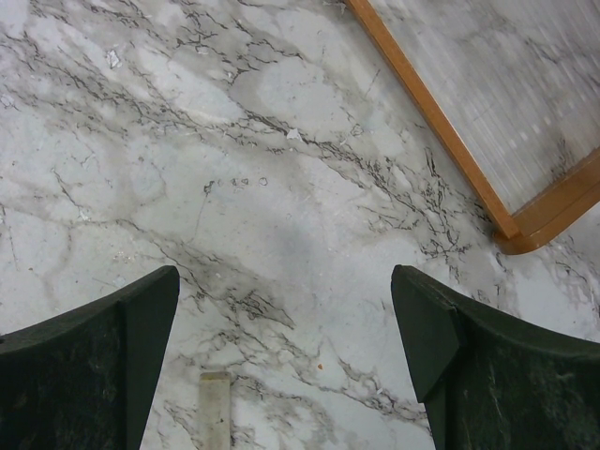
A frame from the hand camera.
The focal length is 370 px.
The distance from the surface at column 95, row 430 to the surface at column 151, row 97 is two hundred three millimetres.
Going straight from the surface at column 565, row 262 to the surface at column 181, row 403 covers two hundred ninety-seven millimetres.
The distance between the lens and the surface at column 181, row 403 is two hundred forty-nine millimetres.
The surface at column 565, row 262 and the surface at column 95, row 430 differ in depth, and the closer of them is the surface at column 95, row 430.
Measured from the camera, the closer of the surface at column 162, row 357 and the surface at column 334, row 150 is the surface at column 162, row 357.
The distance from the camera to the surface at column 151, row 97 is two hundred thirty-five millimetres.
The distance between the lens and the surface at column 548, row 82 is two hundred sixty-four millimetres.
